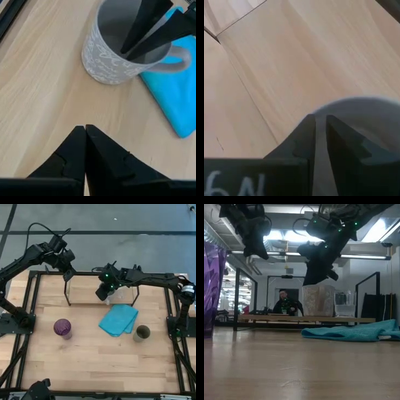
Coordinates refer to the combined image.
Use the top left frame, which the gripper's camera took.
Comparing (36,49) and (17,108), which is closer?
(17,108)

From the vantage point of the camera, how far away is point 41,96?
12.11 inches

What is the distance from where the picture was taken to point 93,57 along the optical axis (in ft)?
0.998

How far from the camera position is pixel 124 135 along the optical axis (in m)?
0.382

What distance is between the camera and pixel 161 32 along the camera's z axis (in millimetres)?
238

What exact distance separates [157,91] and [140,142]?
0.317ft

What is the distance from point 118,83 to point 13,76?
159mm

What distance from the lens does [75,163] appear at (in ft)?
0.214

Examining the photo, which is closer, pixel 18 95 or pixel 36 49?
pixel 18 95

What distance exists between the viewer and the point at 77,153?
0.238ft

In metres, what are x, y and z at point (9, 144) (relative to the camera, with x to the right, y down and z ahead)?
(-0.116, 0.062, 0.274)

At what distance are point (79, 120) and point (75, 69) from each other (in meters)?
0.081

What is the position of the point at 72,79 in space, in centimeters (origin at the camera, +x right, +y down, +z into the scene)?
(-4.0, -2.8, 33.1)

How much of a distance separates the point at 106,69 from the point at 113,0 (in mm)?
90

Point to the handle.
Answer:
(179,58)

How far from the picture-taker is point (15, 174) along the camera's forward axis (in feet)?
0.871

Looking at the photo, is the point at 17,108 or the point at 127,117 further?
the point at 127,117

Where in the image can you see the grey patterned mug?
(117,47)

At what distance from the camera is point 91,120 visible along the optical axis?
0.322 meters
